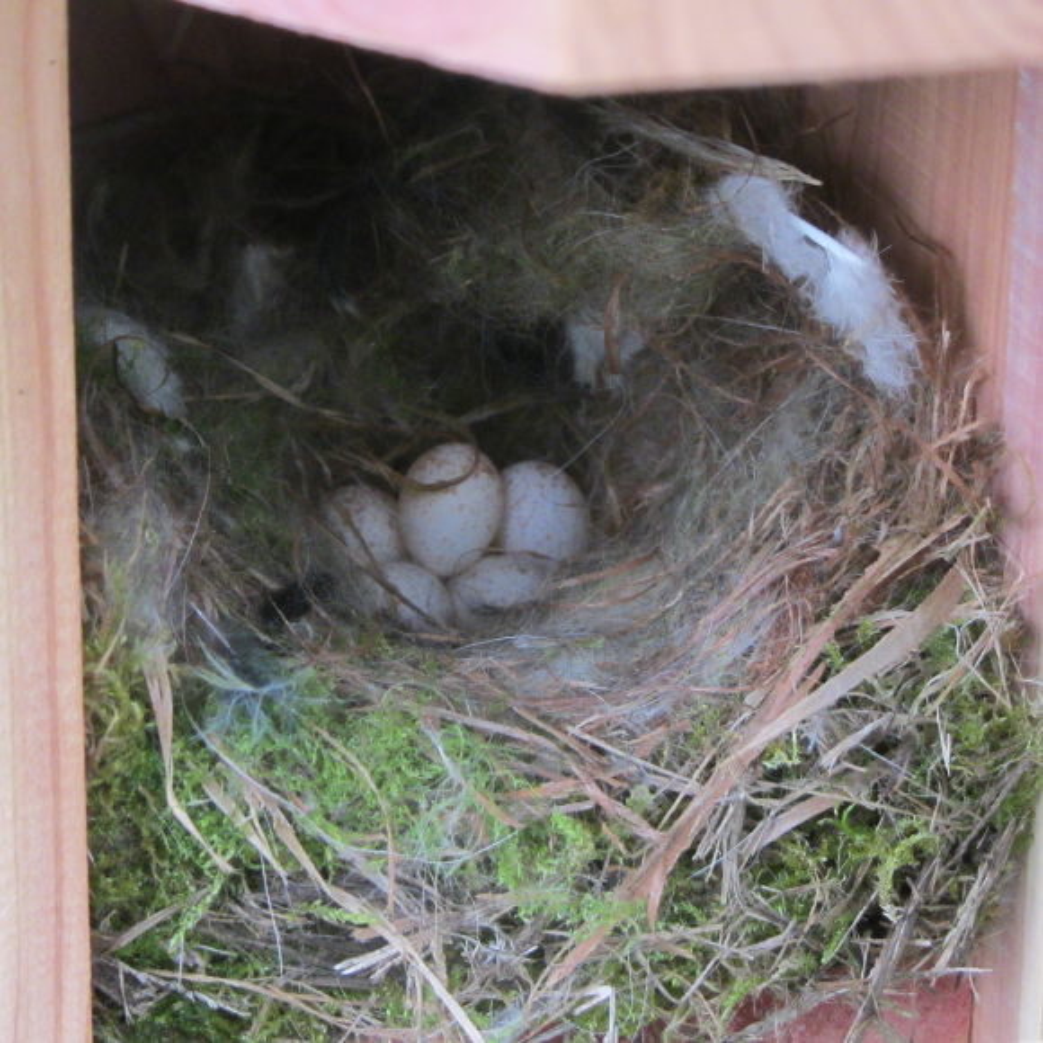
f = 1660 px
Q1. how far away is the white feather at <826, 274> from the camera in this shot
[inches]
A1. 7.0 inches

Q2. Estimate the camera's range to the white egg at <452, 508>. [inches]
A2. 7.9 inches

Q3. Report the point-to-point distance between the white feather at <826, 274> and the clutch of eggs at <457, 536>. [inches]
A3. 2.2 inches

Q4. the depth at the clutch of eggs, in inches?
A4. 8.0 inches

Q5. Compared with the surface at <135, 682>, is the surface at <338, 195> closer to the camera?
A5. No

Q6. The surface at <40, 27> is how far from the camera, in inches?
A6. 5.5 inches

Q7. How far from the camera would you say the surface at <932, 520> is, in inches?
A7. 6.5 inches

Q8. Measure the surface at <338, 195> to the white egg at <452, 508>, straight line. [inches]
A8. 1.8 inches

